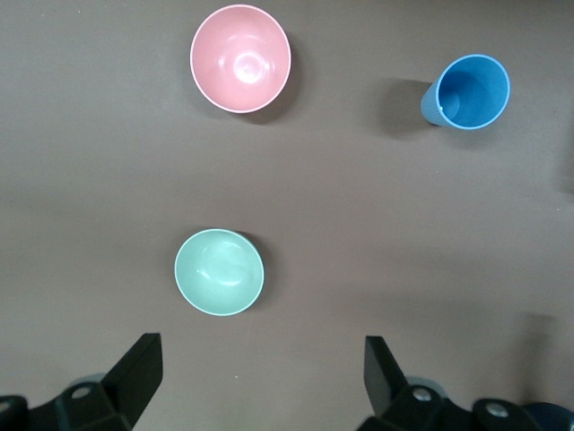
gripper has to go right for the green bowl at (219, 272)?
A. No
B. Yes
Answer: A
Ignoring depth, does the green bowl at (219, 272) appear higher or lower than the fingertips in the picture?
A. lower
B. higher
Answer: B
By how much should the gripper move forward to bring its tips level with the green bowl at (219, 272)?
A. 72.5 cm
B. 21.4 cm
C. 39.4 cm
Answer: C
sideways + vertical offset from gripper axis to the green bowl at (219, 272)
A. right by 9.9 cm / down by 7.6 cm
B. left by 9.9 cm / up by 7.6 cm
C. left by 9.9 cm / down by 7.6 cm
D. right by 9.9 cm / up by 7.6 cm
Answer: C
